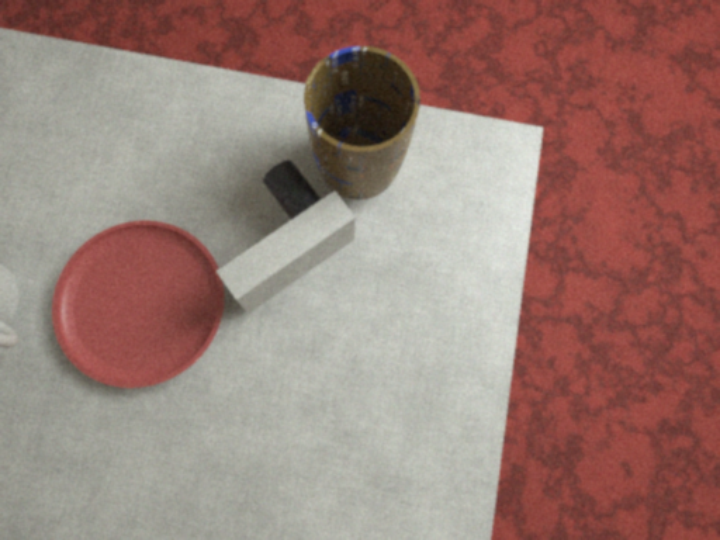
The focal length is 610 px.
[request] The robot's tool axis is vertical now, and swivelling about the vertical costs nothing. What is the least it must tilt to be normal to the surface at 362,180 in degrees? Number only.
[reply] 87
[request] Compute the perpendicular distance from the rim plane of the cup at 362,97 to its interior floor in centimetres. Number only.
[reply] 10.9
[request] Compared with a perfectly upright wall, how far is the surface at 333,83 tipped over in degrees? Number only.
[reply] 1
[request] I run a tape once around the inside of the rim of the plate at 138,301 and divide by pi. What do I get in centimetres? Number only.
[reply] 13.4
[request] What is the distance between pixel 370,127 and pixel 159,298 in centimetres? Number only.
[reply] 24.1
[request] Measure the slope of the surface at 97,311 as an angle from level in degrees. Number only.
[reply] 0
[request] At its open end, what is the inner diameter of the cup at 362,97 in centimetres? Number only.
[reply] 7.8
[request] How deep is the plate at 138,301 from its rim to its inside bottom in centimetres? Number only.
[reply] 0.8
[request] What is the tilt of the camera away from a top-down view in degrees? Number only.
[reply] 14
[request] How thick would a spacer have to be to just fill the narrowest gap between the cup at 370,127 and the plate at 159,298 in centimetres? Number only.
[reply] 11.7
